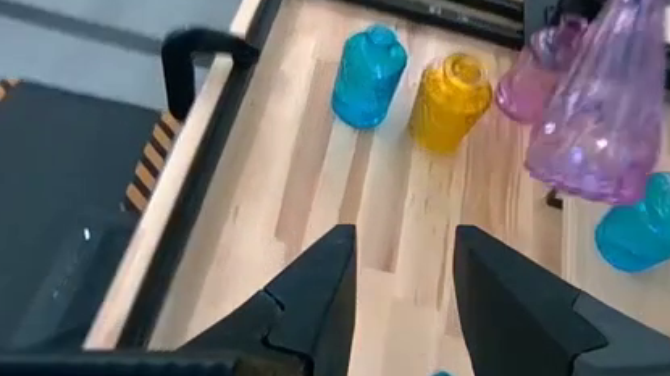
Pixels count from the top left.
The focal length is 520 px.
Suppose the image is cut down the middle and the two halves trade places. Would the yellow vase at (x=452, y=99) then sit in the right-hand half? No.
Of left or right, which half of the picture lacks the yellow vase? Left.
